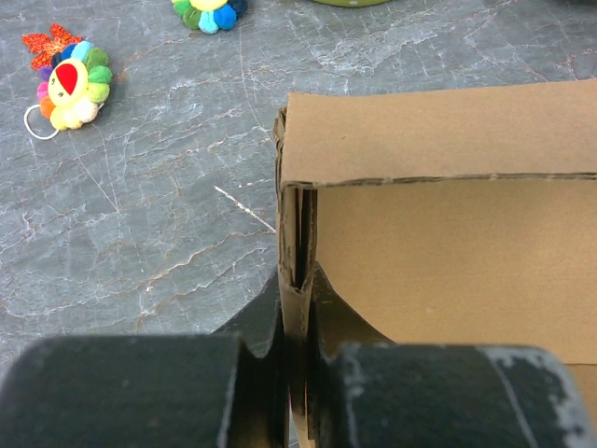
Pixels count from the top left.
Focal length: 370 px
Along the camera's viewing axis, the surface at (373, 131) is 95 mm out.
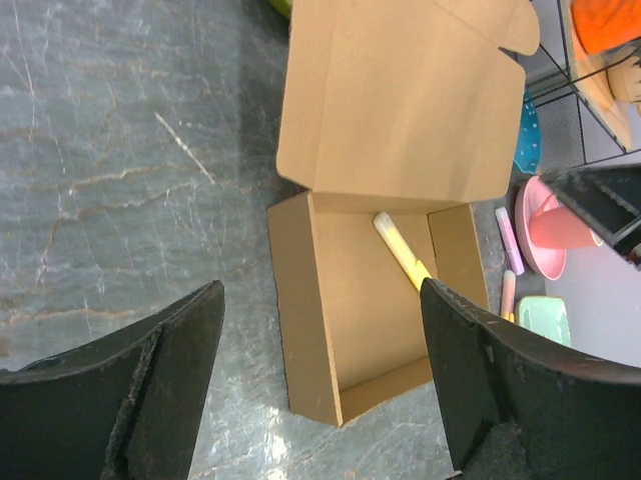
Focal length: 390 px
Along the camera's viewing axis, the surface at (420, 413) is 456 mm out.
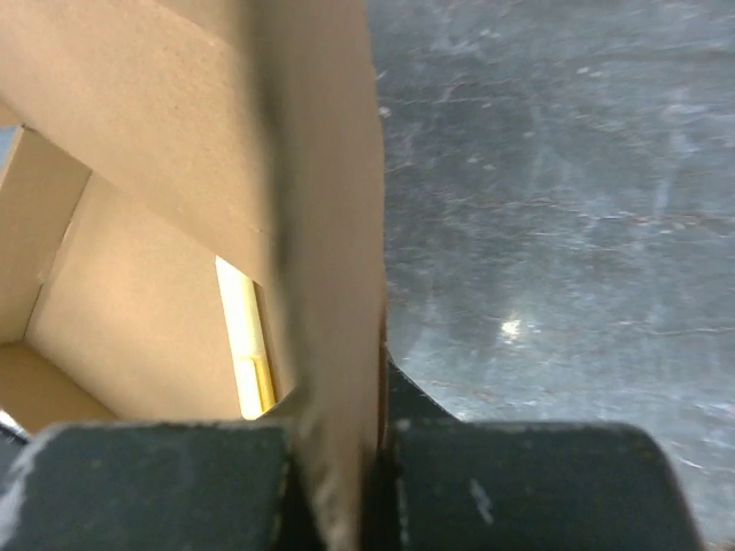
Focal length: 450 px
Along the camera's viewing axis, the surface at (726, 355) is 246 mm out.
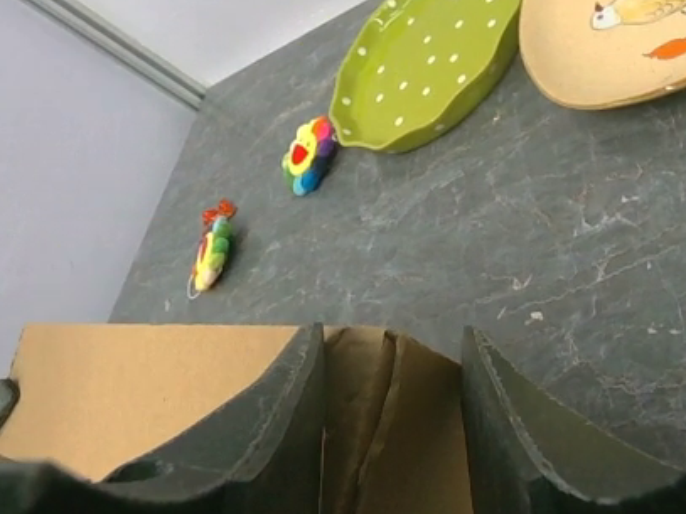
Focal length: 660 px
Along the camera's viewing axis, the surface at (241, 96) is 804 mm out.
